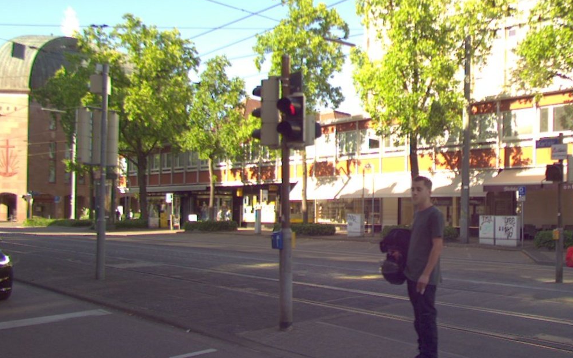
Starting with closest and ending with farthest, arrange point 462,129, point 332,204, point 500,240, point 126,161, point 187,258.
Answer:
point 187,258, point 500,240, point 462,129, point 332,204, point 126,161

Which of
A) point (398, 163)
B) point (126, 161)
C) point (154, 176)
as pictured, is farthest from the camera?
point (126, 161)

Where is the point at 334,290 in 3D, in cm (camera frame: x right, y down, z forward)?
(86, 195, 1024)

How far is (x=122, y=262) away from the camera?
16.5 meters

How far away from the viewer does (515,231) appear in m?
25.7

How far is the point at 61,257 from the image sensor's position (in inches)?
719

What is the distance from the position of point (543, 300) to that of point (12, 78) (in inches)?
3199

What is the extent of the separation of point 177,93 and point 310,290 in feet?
167

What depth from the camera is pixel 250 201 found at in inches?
2112

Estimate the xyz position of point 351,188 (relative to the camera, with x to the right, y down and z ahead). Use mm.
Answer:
(4540, 615, 39527)

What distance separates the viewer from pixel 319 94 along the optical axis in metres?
39.8

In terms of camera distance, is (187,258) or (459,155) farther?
(459,155)

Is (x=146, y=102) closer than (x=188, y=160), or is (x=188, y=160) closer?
(x=146, y=102)

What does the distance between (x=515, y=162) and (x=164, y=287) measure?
2468 centimetres

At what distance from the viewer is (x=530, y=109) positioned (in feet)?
98.2

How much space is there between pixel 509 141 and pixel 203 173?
30.7 metres

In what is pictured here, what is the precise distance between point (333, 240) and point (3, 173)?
58948 mm

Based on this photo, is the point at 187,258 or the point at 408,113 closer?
the point at 187,258

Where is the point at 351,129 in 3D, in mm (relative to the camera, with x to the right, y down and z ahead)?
(4664, -3353, 40614)

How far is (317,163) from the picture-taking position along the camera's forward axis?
43183 mm

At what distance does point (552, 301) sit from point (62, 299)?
8057 mm

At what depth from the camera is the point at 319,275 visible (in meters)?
12.7

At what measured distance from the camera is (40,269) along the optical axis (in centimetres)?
1451
